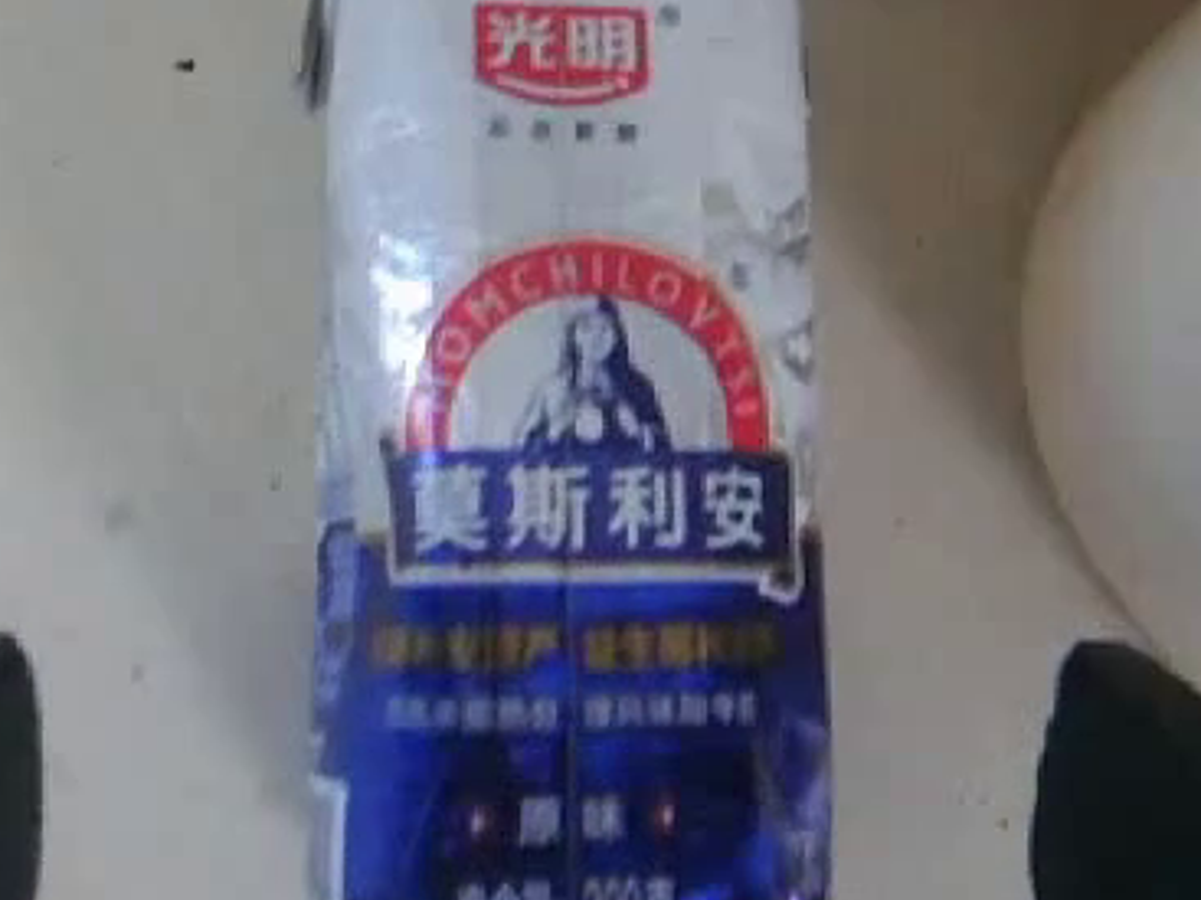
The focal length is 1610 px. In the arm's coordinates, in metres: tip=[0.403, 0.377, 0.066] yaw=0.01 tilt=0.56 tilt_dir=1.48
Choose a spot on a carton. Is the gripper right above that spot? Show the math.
Carton: at (571, 453)
Going straight down, the gripper lands at: (542, 731)
Offset right in the image ≈ 0.002 m
Offset up in the image ≈ 0.024 m
Image right, in the arm's axes = (cos(yaw), sin(yaw)) = (cos(0.01), sin(0.01)) = (1.000, 0.010)
Image up, in the arm's axes = (-sin(yaw), cos(yaw)) = (-0.010, 1.000)
Move = offset right × image right + offset up × image up = 0.002 × (1.000, 0.010) + 0.024 × (-0.010, 1.000) = (0.002, 0.024) m
Target = tip + move = (0.403, 0.377) + (0.002, 0.024) = (0.405, 0.401) m
Distance to move = √(0.002² + 0.024²) = 0.024 m
Lined up (within 0.02 m)? 0.024 ≥ 0.02, so no
